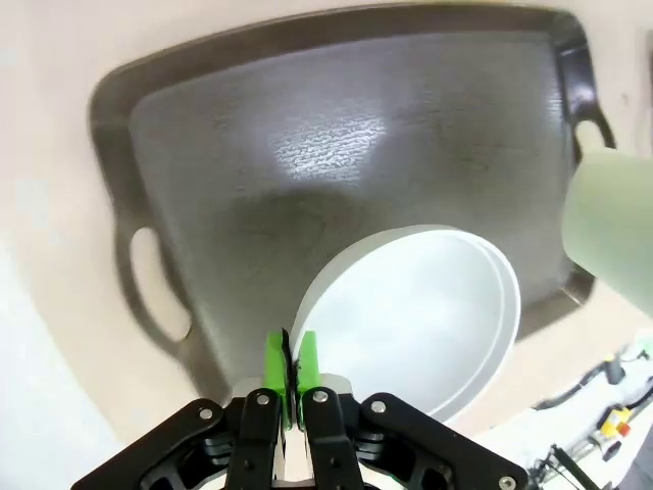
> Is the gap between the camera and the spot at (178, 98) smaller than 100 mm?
no
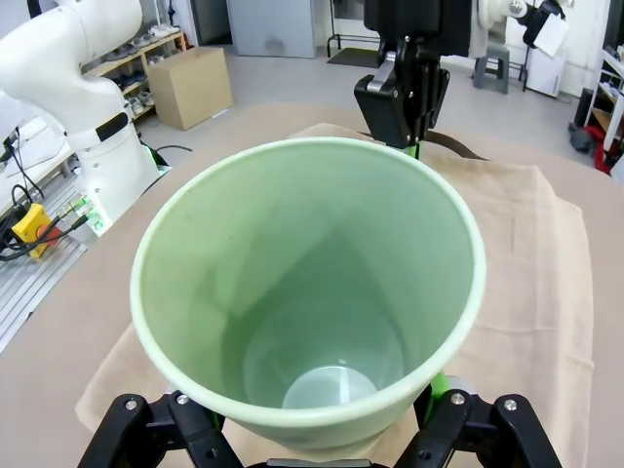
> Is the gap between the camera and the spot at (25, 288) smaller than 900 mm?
yes
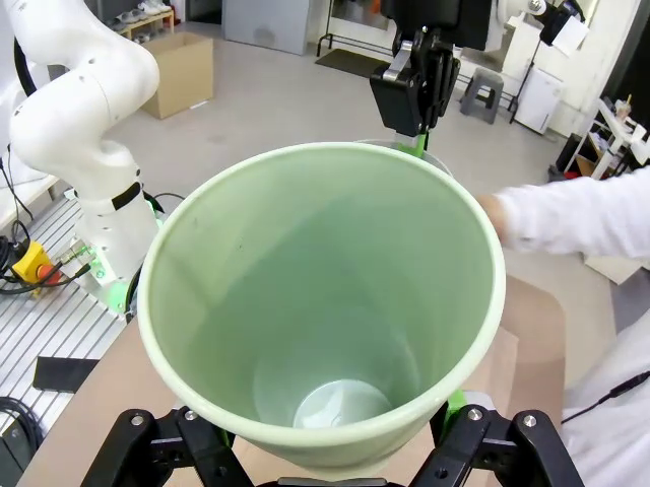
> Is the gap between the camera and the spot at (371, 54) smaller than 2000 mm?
no
